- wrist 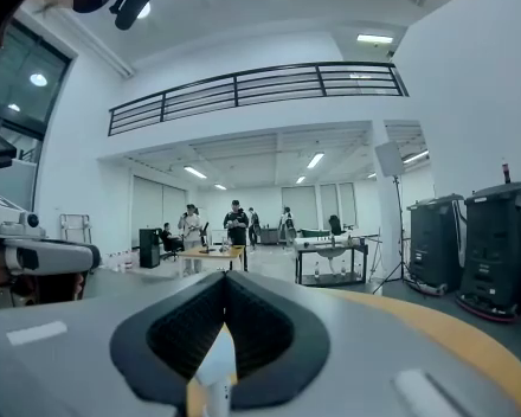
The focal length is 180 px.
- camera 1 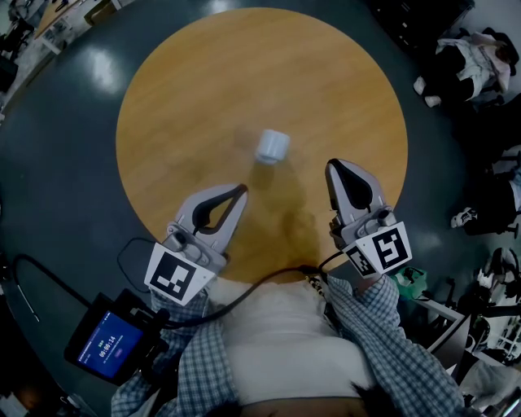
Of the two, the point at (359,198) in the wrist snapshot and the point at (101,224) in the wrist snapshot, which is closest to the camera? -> point at (101,224) in the wrist snapshot
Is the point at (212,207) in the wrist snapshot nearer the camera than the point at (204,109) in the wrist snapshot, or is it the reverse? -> point at (204,109) in the wrist snapshot
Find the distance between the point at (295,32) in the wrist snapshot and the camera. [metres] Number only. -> 2.5
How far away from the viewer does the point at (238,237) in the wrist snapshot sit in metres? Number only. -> 3.4
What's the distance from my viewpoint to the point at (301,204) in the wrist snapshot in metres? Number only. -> 5.5
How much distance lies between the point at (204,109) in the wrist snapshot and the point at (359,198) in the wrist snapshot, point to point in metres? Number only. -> 5.2
